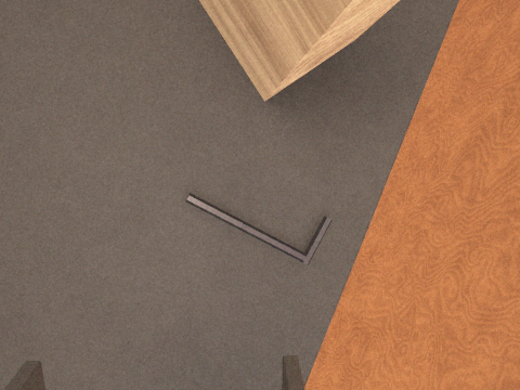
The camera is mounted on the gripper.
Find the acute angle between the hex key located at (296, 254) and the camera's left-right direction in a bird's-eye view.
28 degrees

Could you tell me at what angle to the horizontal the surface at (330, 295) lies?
0 degrees

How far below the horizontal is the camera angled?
81 degrees

